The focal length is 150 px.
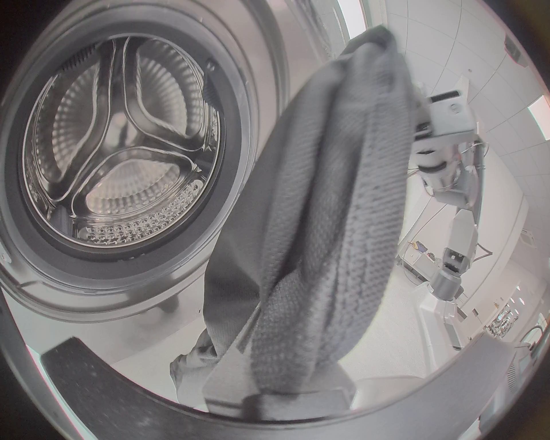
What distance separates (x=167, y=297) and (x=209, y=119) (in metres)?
0.468

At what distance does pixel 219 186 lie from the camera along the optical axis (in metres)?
0.243

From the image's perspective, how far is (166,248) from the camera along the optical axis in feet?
0.715

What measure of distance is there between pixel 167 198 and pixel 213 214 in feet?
0.992

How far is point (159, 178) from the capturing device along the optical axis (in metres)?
0.373

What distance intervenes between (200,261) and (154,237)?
0.097 meters

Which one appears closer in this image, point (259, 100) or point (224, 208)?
point (259, 100)

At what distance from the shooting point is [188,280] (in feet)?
0.834

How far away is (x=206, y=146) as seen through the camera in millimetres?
421

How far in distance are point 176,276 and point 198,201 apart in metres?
0.145

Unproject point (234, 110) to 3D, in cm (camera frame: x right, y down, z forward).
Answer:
(-5.0, -13.6, 15.6)

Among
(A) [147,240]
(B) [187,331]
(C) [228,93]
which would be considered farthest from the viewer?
(B) [187,331]

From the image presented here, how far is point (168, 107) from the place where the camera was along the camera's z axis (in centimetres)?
27.2

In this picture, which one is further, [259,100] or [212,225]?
[212,225]

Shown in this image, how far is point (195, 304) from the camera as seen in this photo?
319 mm

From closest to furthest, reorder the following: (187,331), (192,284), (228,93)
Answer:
1. (228,93)
2. (192,284)
3. (187,331)

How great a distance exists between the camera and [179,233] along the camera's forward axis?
0.242 metres

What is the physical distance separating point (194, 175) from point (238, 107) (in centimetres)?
36.5

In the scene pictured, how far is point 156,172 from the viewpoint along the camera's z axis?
1.157 ft

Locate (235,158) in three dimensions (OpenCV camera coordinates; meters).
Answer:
(-0.060, -0.093, 0.210)

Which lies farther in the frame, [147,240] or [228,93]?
[147,240]

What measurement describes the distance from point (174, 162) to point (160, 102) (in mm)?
179

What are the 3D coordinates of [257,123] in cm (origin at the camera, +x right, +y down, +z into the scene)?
(-2.5, -13.5, 18.5)
